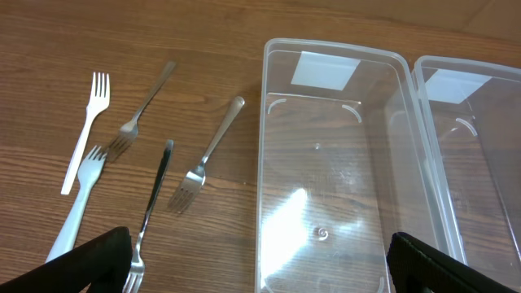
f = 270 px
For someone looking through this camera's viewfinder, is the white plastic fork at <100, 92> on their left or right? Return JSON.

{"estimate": "left"}

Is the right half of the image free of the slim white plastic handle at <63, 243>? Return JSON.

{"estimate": "yes"}

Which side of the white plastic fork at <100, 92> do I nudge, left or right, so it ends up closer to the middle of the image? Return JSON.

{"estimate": "left"}

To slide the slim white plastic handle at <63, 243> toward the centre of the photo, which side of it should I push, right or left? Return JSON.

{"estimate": "left"}

